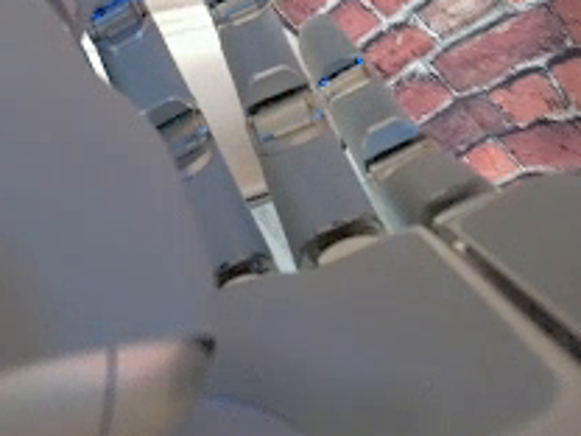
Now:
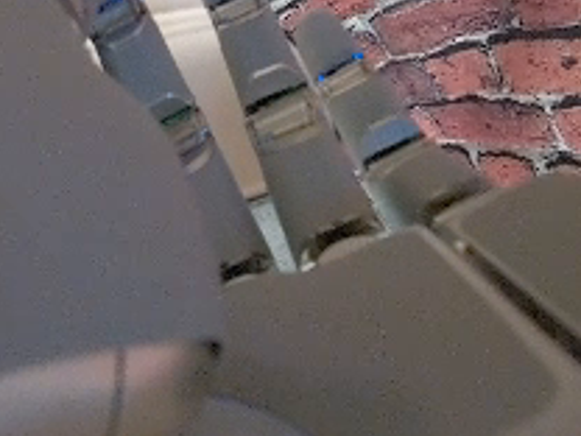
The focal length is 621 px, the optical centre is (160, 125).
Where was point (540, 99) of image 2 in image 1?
out of view
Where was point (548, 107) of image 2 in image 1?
out of view
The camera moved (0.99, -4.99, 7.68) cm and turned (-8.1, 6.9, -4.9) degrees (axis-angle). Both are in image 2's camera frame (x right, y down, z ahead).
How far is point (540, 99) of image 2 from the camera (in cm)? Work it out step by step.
Match in image 1: out of view, so can't triangulate
Depth ≈ 64.8 cm
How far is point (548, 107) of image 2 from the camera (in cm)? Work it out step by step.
Match in image 1: out of view, so can't triangulate
Depth ≈ 64.4 cm
